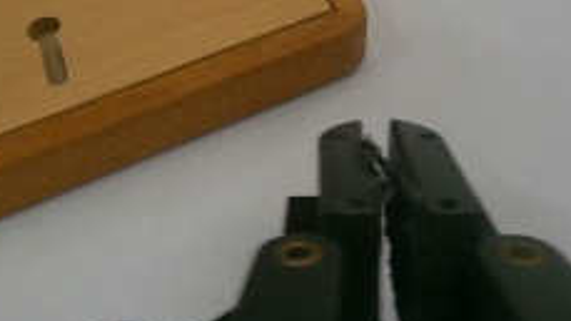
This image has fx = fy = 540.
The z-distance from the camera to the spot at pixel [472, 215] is 2.9 inches.
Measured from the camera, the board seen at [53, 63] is 6.1 inches away.
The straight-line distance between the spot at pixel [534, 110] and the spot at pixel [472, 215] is 3.8 inches.
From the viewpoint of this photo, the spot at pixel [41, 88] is 5.9 inches away.
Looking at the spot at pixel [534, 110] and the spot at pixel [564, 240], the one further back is the spot at pixel [534, 110].
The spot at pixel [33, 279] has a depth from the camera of 5.7 inches.
